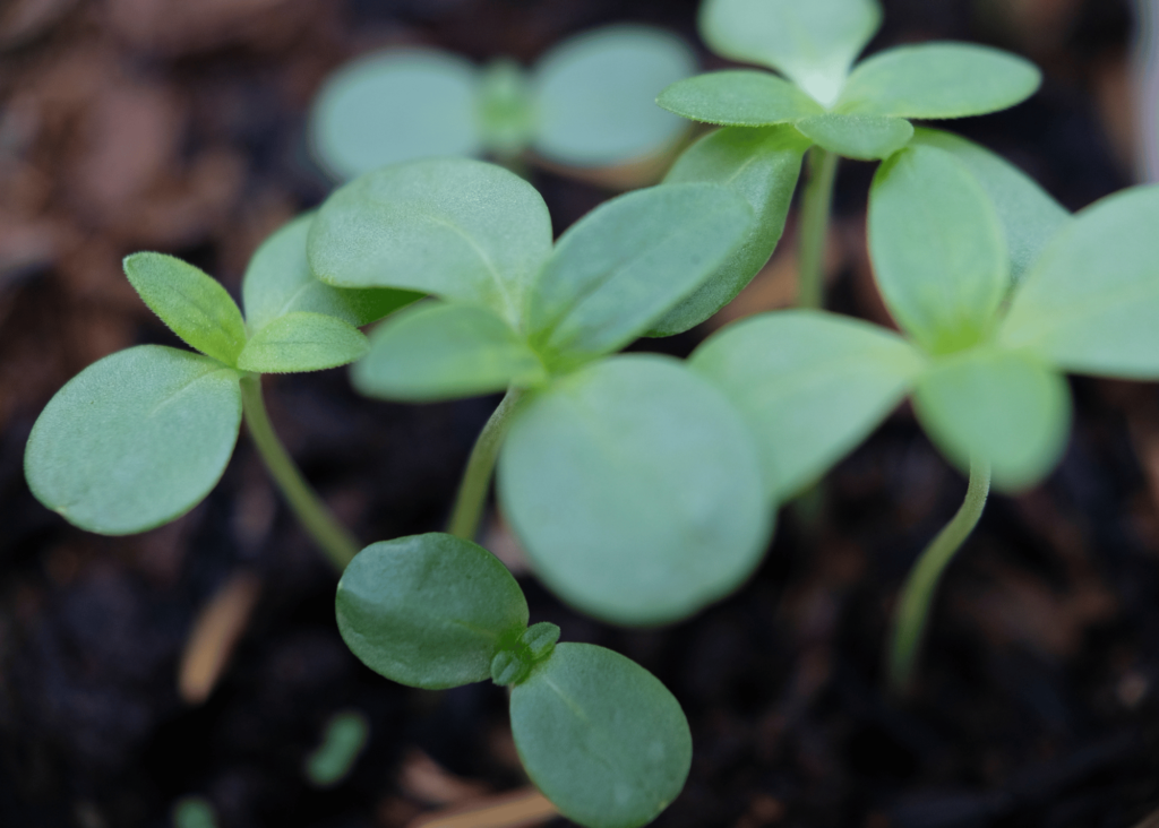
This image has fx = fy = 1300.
Question: Work out whether the pair of cotyledon leaves @ (x=551, y=333) or the plant stem @ (x=929, y=580) is the more distant one.
Answer: the plant stem

Question: Can I get the width of the rounded leaf @ (x=635, y=490)?
Answer: 1.6 cm

Question: How far is the plant stem @ (x=929, y=580) from the pair of cotyledon leaves @ (x=551, y=333)?
Answer: 4.6 cm

Question: Quick check: width of the pair of cotyledon leaves @ (x=551, y=333)?
Answer: 2.2 cm

Question: From this vantage point, how far off is the rounded leaf @ (x=635, y=490)?
Answer: 7.8 cm

